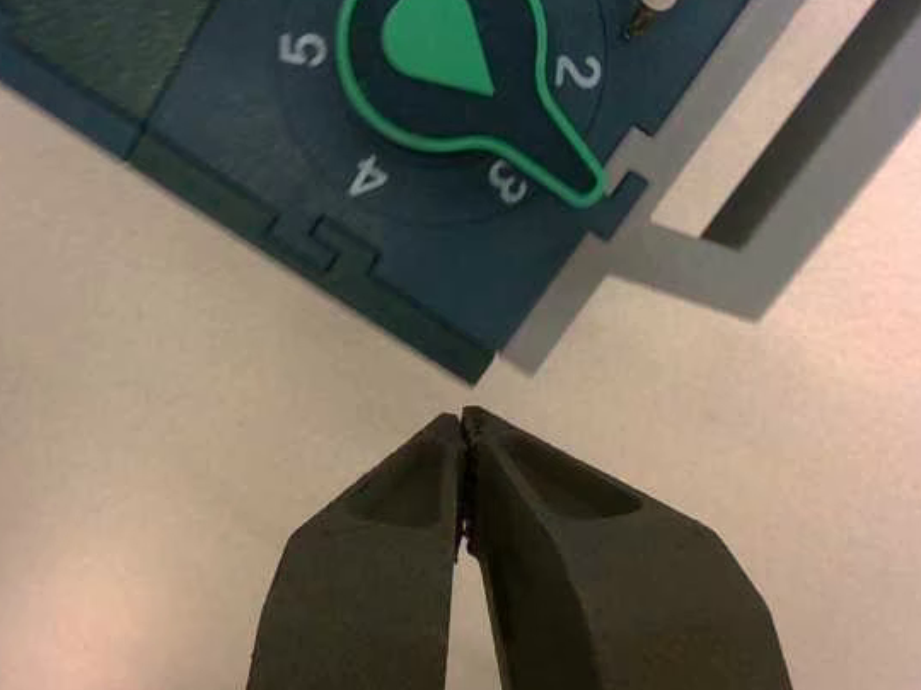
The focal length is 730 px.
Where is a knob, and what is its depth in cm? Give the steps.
Location: (444, 46)
Endpoints: (367, 121), (544, 55)
Apparent size = sqrt((544 - 367)^2 + (121 - 55)^2) = 189 px
Real size: about 3.7 cm
Depth = focal length * real size / apparent size = 730 * 3.7 / 189 = 14.3 cm
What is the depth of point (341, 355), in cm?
26.7
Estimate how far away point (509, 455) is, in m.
0.111
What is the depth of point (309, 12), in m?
0.160
